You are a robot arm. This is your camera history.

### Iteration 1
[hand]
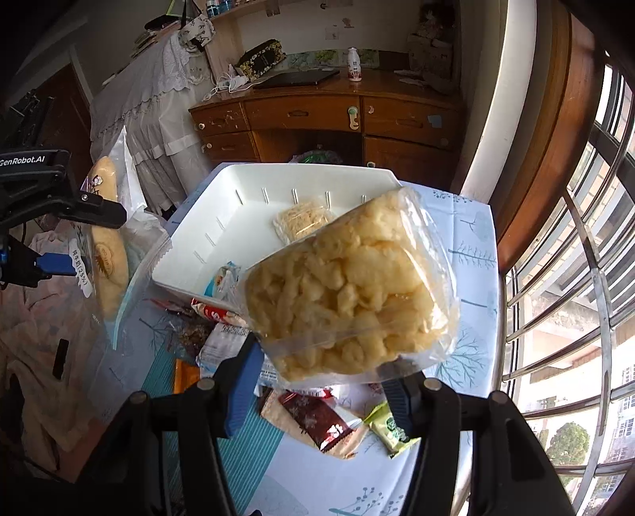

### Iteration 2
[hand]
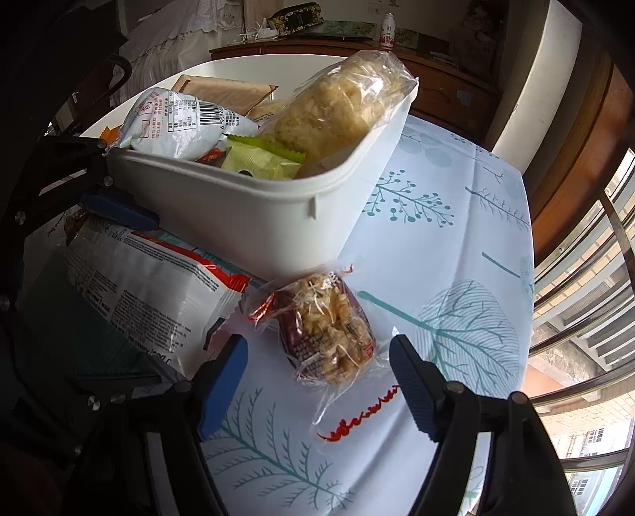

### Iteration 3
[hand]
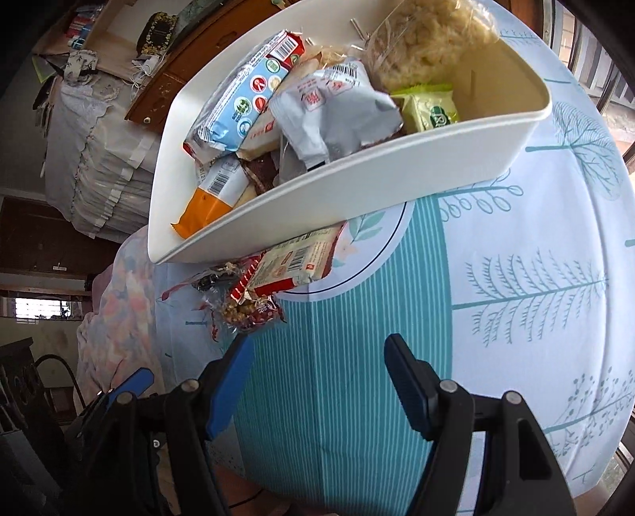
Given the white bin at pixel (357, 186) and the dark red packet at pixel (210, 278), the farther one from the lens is the dark red packet.
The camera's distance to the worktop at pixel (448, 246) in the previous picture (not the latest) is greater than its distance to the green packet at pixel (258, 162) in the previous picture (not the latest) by 5.1 cm.
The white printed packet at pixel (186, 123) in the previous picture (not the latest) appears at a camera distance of 10.4 cm.
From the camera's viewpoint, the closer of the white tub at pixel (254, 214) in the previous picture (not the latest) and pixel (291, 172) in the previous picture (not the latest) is the white tub at pixel (254, 214) in the previous picture (not the latest).
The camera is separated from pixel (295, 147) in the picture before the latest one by 10.4 cm.
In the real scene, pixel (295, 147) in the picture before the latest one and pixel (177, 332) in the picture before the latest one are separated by 10.1 cm, point to point.
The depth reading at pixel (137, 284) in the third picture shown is 62.5 cm.
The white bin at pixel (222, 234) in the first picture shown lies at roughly 39.8 cm from the camera.
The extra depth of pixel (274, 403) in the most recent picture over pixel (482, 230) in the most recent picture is 7.2 cm.
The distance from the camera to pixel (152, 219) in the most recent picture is 18.7 cm.
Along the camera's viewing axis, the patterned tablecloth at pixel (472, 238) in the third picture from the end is 33.4 cm out.
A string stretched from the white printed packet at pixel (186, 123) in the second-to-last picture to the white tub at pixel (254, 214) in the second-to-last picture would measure 9.0 cm.
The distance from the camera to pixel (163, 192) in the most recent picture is 20.0 cm.
